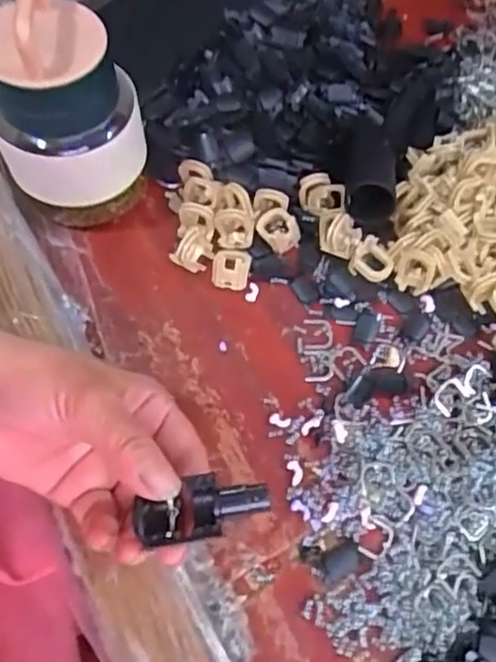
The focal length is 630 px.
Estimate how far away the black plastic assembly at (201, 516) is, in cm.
25.1
